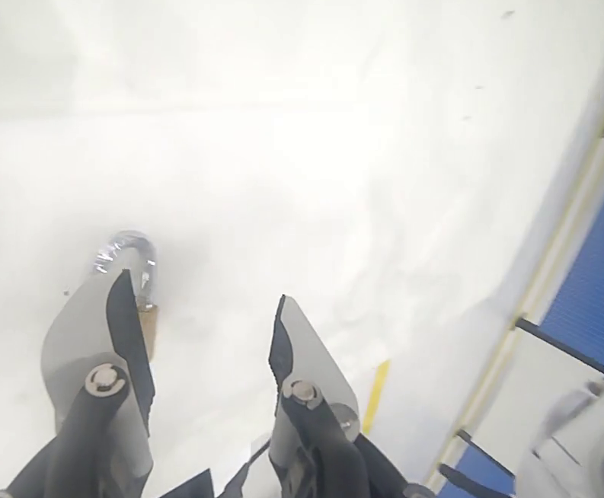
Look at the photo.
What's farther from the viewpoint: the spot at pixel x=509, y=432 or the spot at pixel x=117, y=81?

The spot at pixel x=509, y=432.

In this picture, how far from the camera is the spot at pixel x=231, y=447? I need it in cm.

Approx. 29.9cm.

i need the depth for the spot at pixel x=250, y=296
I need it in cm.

Approx. 22.5cm.

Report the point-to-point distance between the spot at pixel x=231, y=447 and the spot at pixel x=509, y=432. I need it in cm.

Approx. 376.8cm.

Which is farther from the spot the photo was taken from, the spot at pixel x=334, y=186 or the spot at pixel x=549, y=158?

The spot at pixel x=549, y=158.

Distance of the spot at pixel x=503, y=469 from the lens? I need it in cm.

Approx. 329.5cm.

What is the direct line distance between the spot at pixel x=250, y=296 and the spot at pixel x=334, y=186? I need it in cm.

Approx. 8.3cm.

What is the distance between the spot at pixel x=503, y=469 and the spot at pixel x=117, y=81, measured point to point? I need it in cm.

Approx. 418.6cm.

